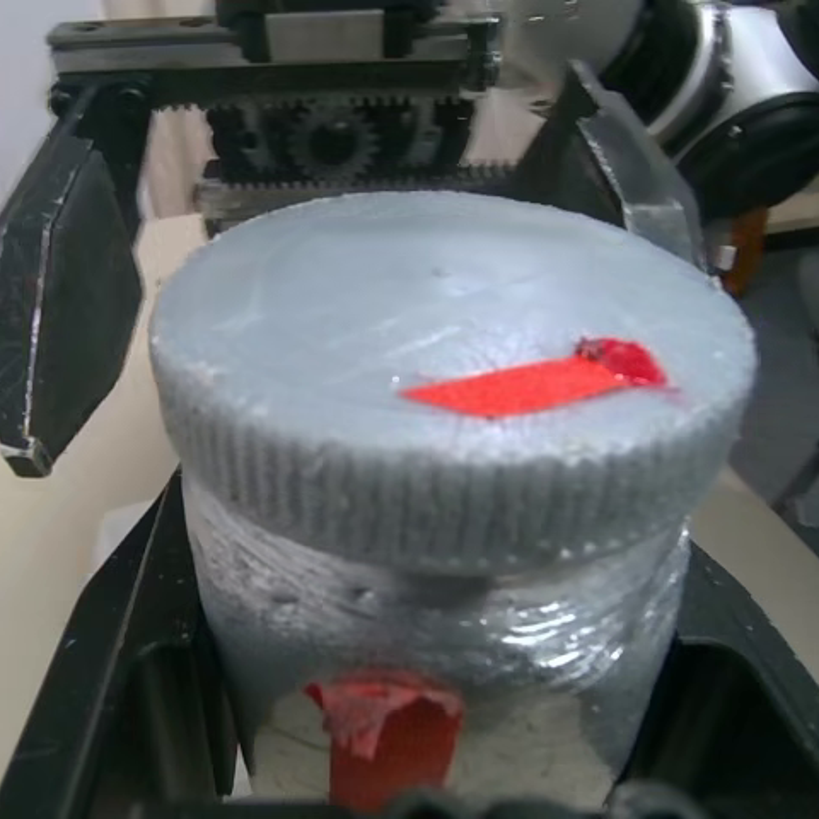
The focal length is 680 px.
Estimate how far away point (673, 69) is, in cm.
22.8
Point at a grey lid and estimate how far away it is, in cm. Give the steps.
Position in the image: (328, 306)
Opposite edges: (151, 336), (735, 427)
Apparent span = √((735 - 151)² + (427 - 336)²) = 591 px
True span ≈ 4.7 cm
Depth = focal length · true span / apparent span = 680 · 4.7 / 591 = 5.4 cm
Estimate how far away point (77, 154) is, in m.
0.10
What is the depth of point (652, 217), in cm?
7.8
